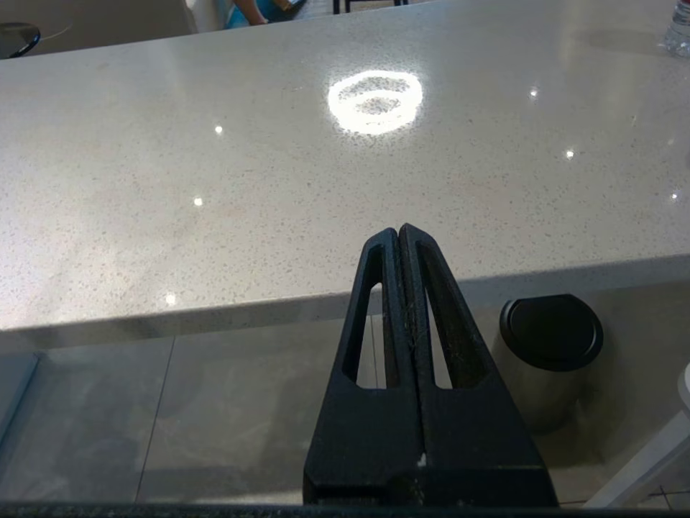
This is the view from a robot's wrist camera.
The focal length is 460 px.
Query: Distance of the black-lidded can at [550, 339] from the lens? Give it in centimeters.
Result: 90.2 centimeters
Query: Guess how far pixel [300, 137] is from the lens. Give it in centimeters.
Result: 54.3 centimeters
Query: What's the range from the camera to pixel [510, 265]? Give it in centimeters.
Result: 38.2 centimeters
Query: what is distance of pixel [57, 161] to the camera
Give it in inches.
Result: 22.6 inches
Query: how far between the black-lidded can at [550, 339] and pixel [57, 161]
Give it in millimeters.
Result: 879 millimeters
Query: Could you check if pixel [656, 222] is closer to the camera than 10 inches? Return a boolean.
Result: false
